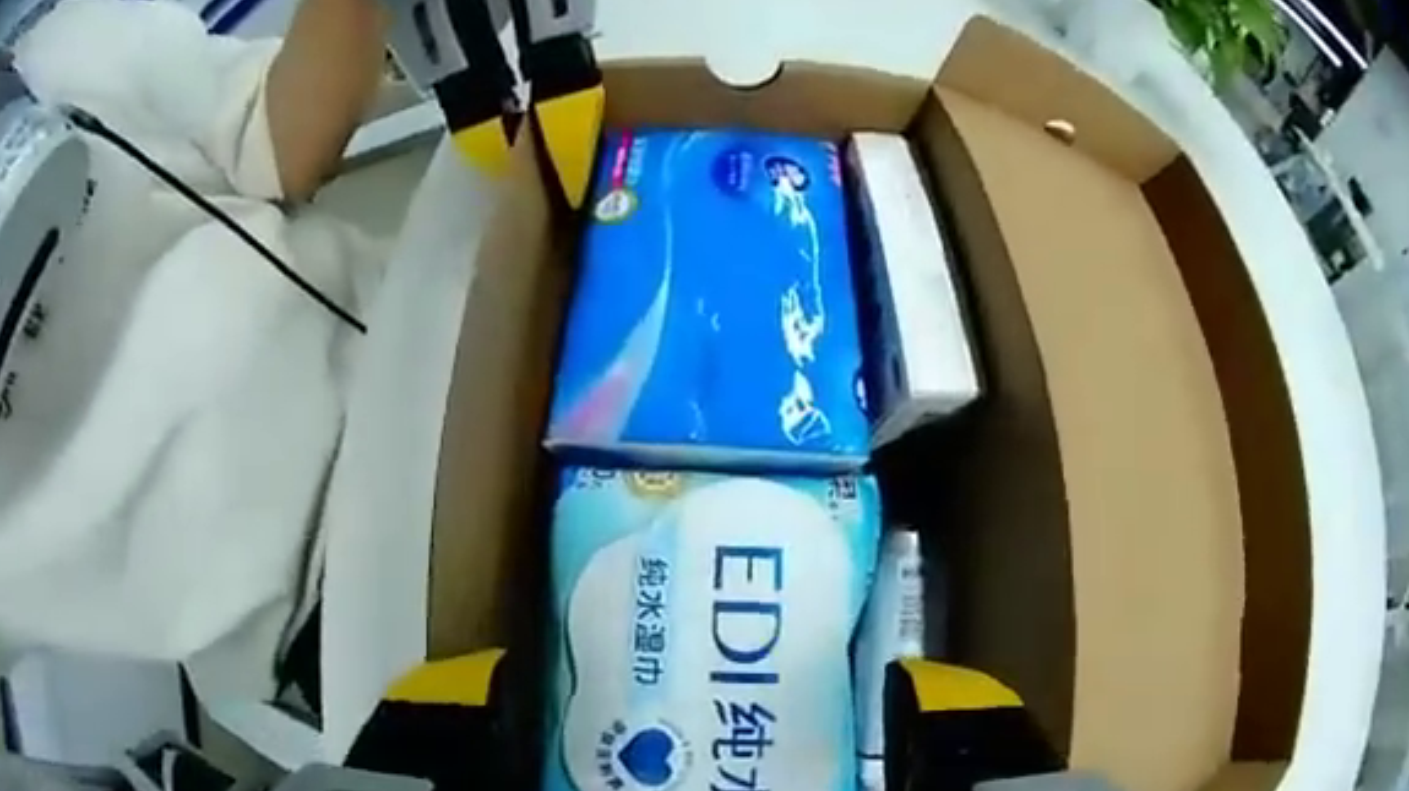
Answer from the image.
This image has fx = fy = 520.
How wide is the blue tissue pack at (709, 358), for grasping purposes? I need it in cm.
9.2 centimetres
